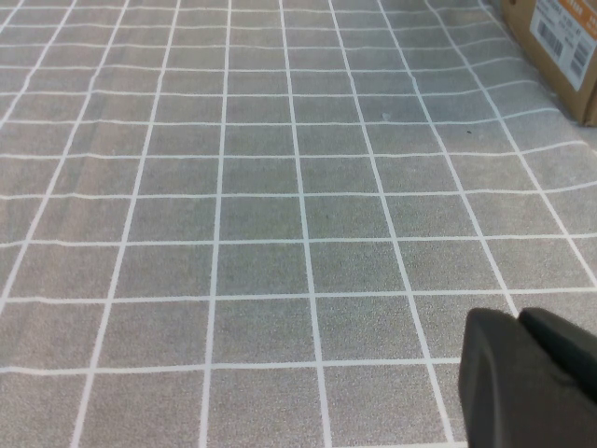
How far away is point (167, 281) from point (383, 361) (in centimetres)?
11.0

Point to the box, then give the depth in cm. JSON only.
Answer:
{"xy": [560, 47], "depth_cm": 40.3}

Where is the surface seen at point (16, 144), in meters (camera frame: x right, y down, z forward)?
(-0.174, -0.058, 0.356)

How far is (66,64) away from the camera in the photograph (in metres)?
0.43

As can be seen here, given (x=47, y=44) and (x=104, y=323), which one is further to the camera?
(x=47, y=44)

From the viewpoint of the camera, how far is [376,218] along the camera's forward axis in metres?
0.31

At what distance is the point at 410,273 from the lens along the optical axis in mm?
284

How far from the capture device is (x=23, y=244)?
292mm

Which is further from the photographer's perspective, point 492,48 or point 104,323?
point 492,48

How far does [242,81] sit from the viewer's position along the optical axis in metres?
0.42

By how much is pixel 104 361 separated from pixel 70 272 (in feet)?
0.19

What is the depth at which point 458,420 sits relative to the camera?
0.742ft

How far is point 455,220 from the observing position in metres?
0.32

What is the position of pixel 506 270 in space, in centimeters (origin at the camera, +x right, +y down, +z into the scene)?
(10.7, 1.7, 28.8)

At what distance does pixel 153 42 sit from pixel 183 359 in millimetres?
314

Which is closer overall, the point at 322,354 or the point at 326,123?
the point at 322,354

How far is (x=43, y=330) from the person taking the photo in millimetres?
252

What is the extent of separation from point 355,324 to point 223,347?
6.1cm
